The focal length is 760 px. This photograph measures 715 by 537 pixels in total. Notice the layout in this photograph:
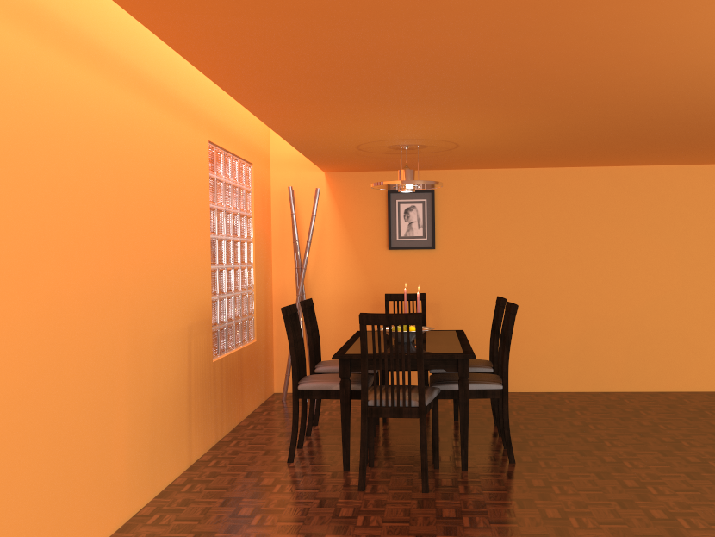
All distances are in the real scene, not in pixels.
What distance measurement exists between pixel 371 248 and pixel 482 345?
3.72 ft

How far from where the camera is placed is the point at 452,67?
106 inches

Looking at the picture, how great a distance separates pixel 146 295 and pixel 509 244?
3.24 m

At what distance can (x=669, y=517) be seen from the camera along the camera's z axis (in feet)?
9.77

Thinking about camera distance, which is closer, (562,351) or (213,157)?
(213,157)

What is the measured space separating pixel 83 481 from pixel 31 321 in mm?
675

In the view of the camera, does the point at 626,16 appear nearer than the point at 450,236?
Yes

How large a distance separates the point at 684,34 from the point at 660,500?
76.2 inches

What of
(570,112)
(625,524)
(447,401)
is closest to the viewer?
(625,524)

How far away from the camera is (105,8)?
297cm

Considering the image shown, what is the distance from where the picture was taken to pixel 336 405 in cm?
543

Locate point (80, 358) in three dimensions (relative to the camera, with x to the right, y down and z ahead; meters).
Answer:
(-0.97, 0.31, 2.71)

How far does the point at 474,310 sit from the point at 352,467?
234 centimetres

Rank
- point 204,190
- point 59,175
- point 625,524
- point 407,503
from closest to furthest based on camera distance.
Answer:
point 59,175, point 625,524, point 407,503, point 204,190

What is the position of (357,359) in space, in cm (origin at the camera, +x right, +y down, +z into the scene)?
(0, 44, 369)

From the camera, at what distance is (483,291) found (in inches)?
230

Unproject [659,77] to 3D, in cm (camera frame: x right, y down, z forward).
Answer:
(114, -72, 286)

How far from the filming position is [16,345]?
7.55 ft

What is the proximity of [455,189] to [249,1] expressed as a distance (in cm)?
398

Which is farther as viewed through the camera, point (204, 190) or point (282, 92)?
point (204, 190)

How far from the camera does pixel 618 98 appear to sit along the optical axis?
3.26 m

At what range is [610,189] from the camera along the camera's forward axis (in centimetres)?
574

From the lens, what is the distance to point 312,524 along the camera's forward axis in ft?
9.85
